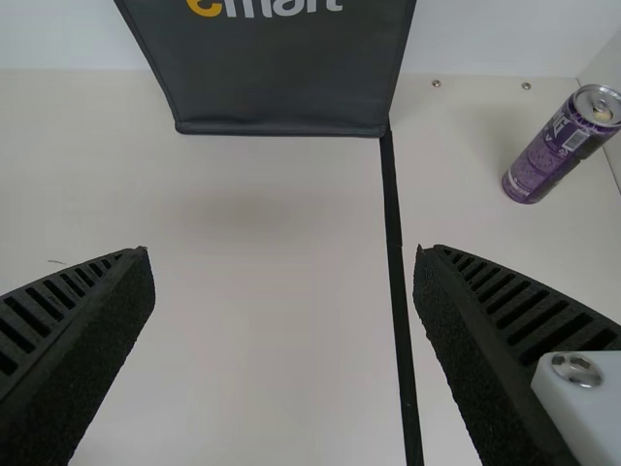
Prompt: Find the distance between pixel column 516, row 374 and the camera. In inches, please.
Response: 2.6

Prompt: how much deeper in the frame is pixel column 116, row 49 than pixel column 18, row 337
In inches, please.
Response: 18.7

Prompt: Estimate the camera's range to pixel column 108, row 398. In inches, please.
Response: 15.3

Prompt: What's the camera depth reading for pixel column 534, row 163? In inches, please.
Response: 17.3

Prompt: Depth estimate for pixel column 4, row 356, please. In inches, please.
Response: 2.7

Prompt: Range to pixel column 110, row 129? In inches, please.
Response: 20.9

